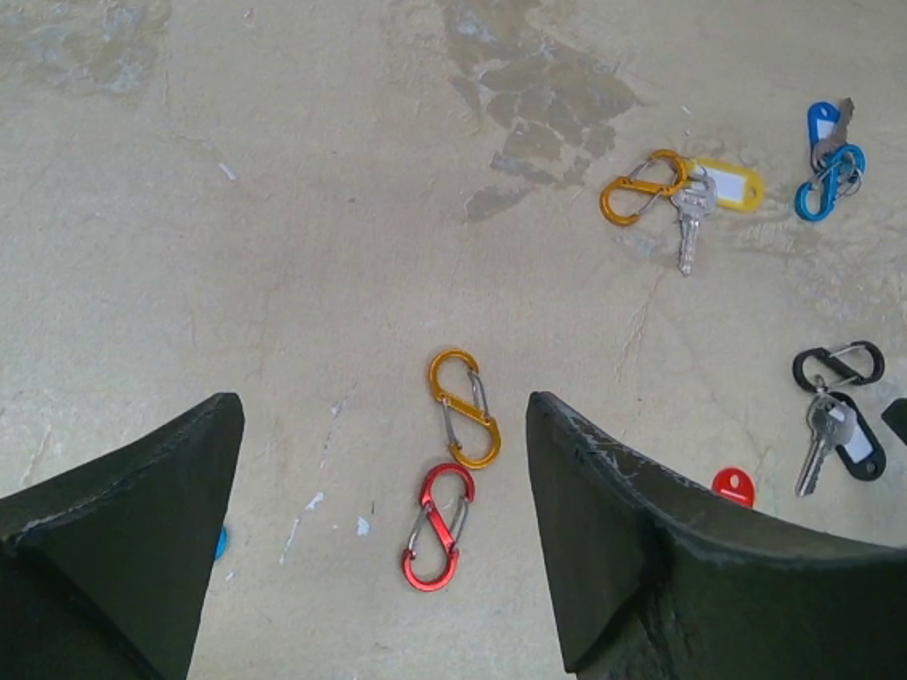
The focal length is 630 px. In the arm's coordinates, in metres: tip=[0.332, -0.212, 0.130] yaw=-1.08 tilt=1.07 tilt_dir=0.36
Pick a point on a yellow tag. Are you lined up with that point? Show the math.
Yellow tag: pixel (739, 185)
Where the gripper would land, going straight down: (330, 421)
Gap right in the image ≈ 0.207 m
Gap up in the image ≈ 0.122 m
Image right, in the arm's axes = (cos(yaw), sin(yaw)) = (cos(-1.08), sin(-1.08)) = (0.471, -0.882)
Image up, in the arm's axes = (-sin(yaw), cos(yaw)) = (0.882, 0.471)
Move = gap right · image right + gap up · image up = 0.207 · (0.471, -0.882) + 0.122 · (0.882, 0.471) = (0.205, -0.125) m
Goal = tip + move = (0.332, -0.212) + (0.205, -0.125) = (0.537, -0.337) m
Length of the move = √(0.205² + (-0.125)²) = 0.240 m
Lined up (within 0.02 m)? 0.240 ≥ 0.02, so no
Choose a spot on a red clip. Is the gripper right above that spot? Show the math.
Red clip: pixel (429, 512)
Where the gripper would land, going straight down: (330, 421)
Gap right in the image ≈ 0.042 m
Gap up in the image ≈ -0.036 m
Image right, in the arm's axes = (cos(yaw), sin(yaw)) = (cos(-1.08), sin(-1.08)) = (0.471, -0.882)
Image up, in the arm's axes = (-sin(yaw), cos(yaw)) = (0.882, 0.471)
Move = gap right · image right + gap up · image up = 0.042 · (0.471, -0.882) + (-0.036) · (0.882, 0.471) = (-0.012, -0.054) m
Goal = tip + move = (0.332, -0.212) + (-0.012, -0.054) = (0.320, -0.266) m
Length of the move = √((-0.012)² + (-0.054)²) = 0.055 m
Lined up (within 0.02 m)? 0.055 ≥ 0.02, so no
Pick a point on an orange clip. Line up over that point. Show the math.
Orange clip: pixel (625, 183)
Where the gripper would land, going straight down: (330, 421)
Gap right in the image ≈ 0.139 m
Gap up in the image ≈ 0.115 m
Image right, in the arm's axes = (cos(yaw), sin(yaw)) = (cos(-1.08), sin(-1.08)) = (0.471, -0.882)
Image up, in the arm's axes = (-sin(yaw), cos(yaw)) = (0.882, 0.471)
Move = gap right · image right + gap up · image up = 0.139 · (0.471, -0.882) + 0.115 · (0.882, 0.471) = (0.167, -0.068) m
Goal = tip + move = (0.332, -0.212) + (0.167, -0.068) = (0.499, -0.280) m
Length of the move = √(0.167² + (-0.068)²) = 0.180 m
Already lined up (within 0.02 m)? 0.180 ≥ 0.02, so no
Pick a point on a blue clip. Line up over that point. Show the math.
Blue clip: pixel (846, 167)
Where the gripper would land, going straight down: (330, 421)
Gap right in the image ≈ 0.276 m
Gap up in the image ≈ 0.138 m
Image right, in the arm's axes = (cos(yaw), sin(yaw)) = (cos(-1.08), sin(-1.08)) = (0.471, -0.882)
Image up, in the arm's axes = (-sin(yaw), cos(yaw)) = (0.882, 0.471)
Move = gap right · image right + gap up · image up = 0.276 · (0.471, -0.882) + 0.138 · (0.882, 0.471) = (0.252, -0.178) m
Goal = tip + move = (0.332, -0.212) + (0.252, -0.178) = (0.584, -0.390) m
Length of the move = √(0.252² + (-0.178)²) = 0.309 m
Already lined up (within 0.02 m)? 0.309 ≥ 0.02, so no
